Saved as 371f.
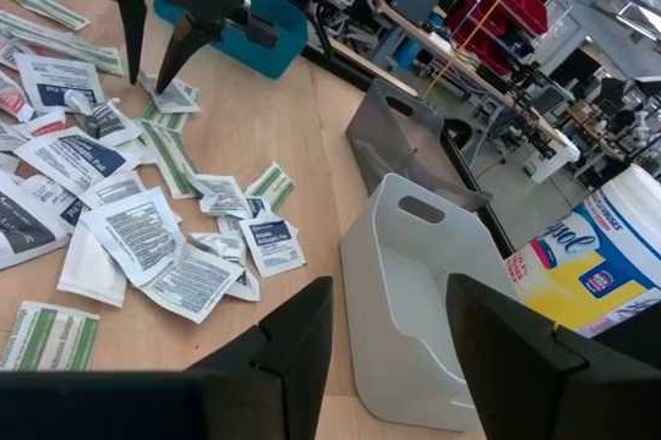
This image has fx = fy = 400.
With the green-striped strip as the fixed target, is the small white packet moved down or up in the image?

Down

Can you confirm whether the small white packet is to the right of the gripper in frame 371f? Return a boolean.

False

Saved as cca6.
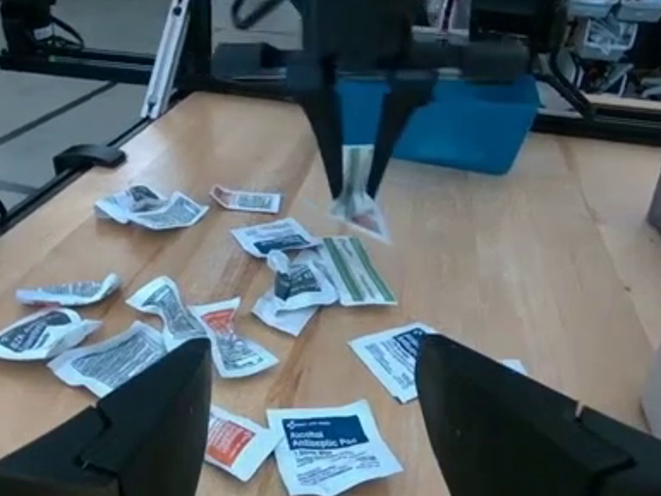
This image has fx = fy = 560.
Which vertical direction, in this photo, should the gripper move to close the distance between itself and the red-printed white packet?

Down

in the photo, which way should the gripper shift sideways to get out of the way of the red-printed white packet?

Right

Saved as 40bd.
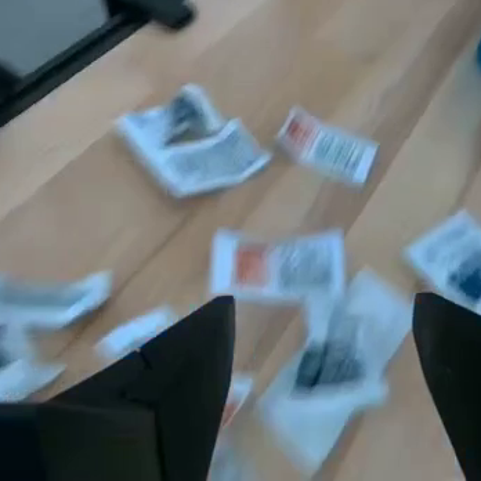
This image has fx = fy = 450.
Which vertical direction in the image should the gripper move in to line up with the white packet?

Up

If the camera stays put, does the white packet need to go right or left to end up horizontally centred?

Left

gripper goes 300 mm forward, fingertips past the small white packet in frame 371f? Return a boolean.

True

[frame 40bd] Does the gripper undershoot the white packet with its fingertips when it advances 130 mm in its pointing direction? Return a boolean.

True

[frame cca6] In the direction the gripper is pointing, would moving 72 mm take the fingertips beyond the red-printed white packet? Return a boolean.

False

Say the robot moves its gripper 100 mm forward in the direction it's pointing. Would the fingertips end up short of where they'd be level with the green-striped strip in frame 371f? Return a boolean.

False

